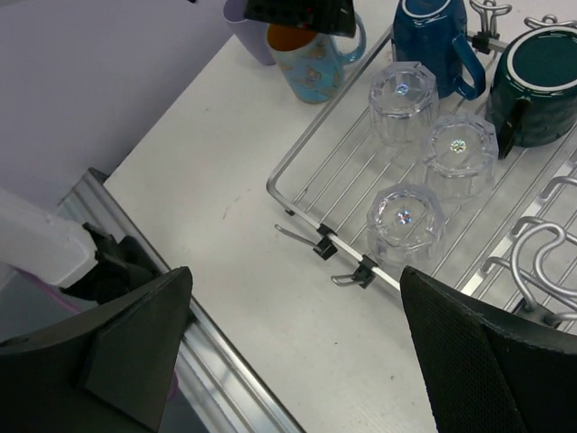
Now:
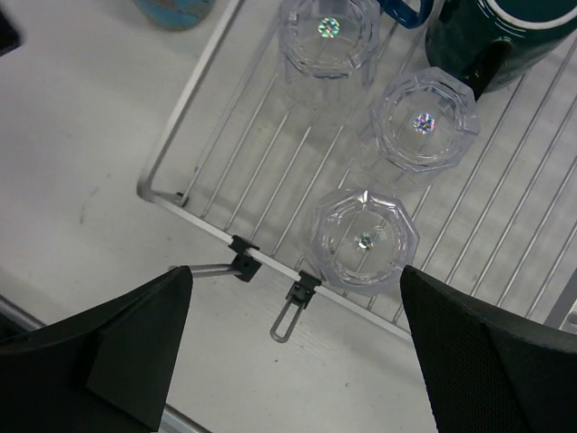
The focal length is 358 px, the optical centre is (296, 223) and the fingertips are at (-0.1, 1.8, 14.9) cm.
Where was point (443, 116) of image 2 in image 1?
[473, 142]
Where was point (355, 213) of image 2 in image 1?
[401, 198]
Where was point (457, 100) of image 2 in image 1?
[481, 131]
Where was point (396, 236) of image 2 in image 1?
[429, 214]
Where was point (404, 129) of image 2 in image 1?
[446, 151]
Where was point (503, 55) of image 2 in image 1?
[526, 109]
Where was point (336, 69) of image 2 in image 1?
[402, 113]
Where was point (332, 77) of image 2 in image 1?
[399, 117]
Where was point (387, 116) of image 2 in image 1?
[432, 141]
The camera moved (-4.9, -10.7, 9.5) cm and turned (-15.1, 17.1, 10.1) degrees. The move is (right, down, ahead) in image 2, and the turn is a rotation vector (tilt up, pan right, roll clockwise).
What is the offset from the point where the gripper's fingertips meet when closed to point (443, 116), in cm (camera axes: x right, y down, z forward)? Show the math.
In image 1: (473, 142)
Lens distortion: small
Without the rotation = (473, 142) rotated by (15.1, -17.1, -10.1) degrees = (341, 25)
Shift in x = 341 - 443 = -102 px
Pixels from centre = 341 - 296 = 45 px
Depth = (focal length * move right - pixels from centre * move ahead) / shift = (358 * (-4.9) - 45 * 9.5) / (-102) = (-1754.2 - 427.5) / (-102) = -2181.7 / (-102) = 21.4 cm
Right of the camera = (x - centre x) * depth / focal length = (443 - 296) * 21.4 / 358 = 8.8 cm
Down from the camera = (y - centre y) * depth / focal length = (116 - 223) * 21.4 / 358 = -6.4 cm
Offset = (right, down, depth) - fingertips = (8.8, -6.4, 21.4) - (-0.1, 1.8, 14.9) = (8.9, -8.2, 6.5) cm
Would the fingertips close on that exact spot? no
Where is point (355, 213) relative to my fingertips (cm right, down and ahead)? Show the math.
In image 1: (401, 198)
Lens distortion: small
Without the rotation = (401, 198) rotated by (15.1, -17.1, -10.1) degrees = (279, 93)
Shift in y = 93 - 213 = -120 px
Pixels from centre = 93 - 223 = -130 px
Depth = (focal length * move down - pixels from centre * move ahead) / shift = (358 * (-10.7) - (-130) * 9.5) / (-120) = (-3830.6 - (-1235)) / (-120) = -2595.6 / (-120) = 21.6 cm
Right of the camera = (x - centre x) * depth / focal length = (355 - 296) * 21.6 / 358 = 3.6 cm
Down from the camera = (y - centre y) * depth / focal length = (213 - 223) * 21.6 / 358 = -0.6 cm
Offset = (right, down, depth) - fingertips = (3.6, -0.6, 21.6) - (-0.1, 1.8, 14.9) = (3.7, -2.4, 6.7) cm
Would the fingertips close on that exact spot? no
